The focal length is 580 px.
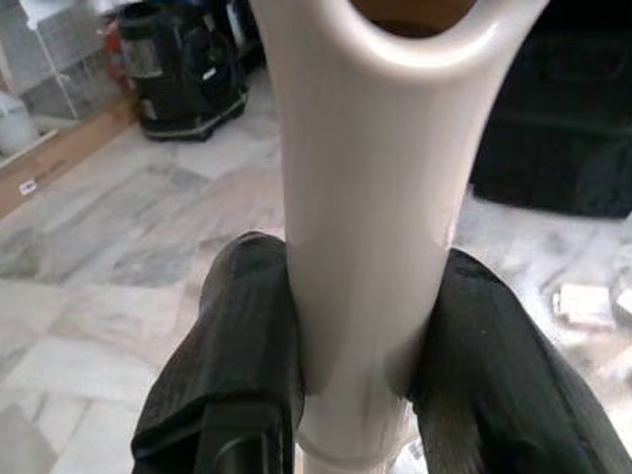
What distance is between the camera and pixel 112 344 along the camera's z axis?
1.16 m

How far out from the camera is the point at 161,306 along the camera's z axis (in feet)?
4.01

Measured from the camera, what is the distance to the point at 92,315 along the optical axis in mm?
1240

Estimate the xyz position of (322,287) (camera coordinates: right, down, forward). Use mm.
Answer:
(1, 6, 73)

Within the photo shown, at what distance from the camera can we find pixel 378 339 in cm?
7.7

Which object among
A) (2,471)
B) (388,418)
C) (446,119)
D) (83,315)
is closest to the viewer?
(446,119)

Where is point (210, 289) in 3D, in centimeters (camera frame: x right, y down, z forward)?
(-1.8, 0.9, 9.5)

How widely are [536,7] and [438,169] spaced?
0.77 inches

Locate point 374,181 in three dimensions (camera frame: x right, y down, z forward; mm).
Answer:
(6, -6, 61)

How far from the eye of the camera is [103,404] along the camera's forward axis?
1045mm

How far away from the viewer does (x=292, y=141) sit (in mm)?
63

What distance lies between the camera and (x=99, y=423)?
1.01 meters

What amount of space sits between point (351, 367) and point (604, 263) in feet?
3.84

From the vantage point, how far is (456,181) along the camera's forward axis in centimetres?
6.5

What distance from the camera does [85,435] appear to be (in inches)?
39.38

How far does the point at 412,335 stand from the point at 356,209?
24mm

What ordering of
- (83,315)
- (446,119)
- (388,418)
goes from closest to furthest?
(446,119) → (388,418) → (83,315)

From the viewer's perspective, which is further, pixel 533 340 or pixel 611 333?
pixel 611 333

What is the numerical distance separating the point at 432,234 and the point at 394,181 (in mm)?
10

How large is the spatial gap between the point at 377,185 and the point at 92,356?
1202mm

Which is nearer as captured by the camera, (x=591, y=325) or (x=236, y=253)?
(x=236, y=253)

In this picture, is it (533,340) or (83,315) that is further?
(83,315)

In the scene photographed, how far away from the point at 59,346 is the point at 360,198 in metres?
1.26
